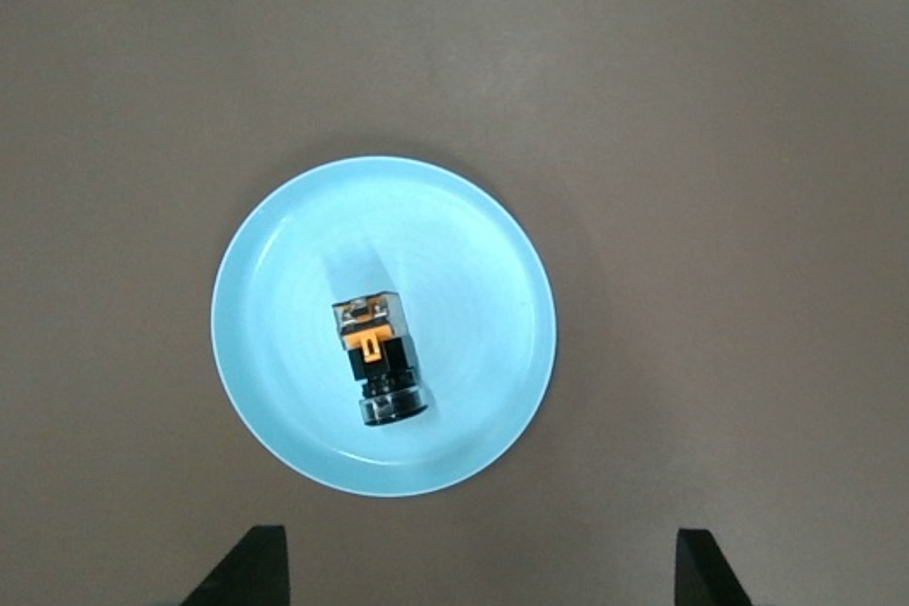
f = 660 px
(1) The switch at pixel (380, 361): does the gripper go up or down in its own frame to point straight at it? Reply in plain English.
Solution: In the gripper frame, pointing straight at the switch at pixel (380, 361) requires the gripper to move up.
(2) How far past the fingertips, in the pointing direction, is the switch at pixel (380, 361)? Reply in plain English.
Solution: Moving straight along its axis, the tool tip reaches the level of the switch at pixel (380, 361) after 7.0 inches.
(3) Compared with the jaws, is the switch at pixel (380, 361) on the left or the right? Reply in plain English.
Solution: With respect to the fingers, the switch at pixel (380, 361) is located on the left.
